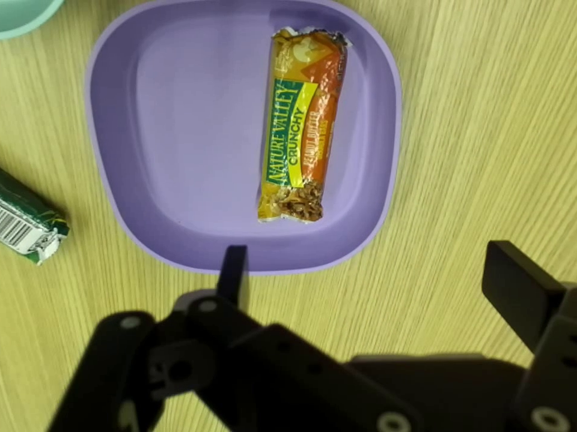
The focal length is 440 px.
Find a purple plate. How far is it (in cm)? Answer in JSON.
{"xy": [198, 144], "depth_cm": 30.4}
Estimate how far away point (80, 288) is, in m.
0.38
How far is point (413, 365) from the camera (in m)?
0.10
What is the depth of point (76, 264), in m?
0.37
